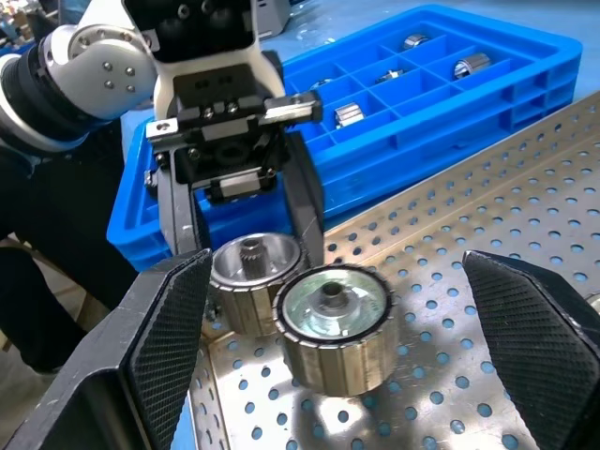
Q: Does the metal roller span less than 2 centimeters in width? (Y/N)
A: N.
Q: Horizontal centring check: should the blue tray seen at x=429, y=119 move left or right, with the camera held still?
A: left
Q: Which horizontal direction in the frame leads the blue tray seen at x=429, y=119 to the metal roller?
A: left
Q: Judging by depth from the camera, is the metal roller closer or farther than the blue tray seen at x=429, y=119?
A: closer
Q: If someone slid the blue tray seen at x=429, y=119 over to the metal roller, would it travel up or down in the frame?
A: down
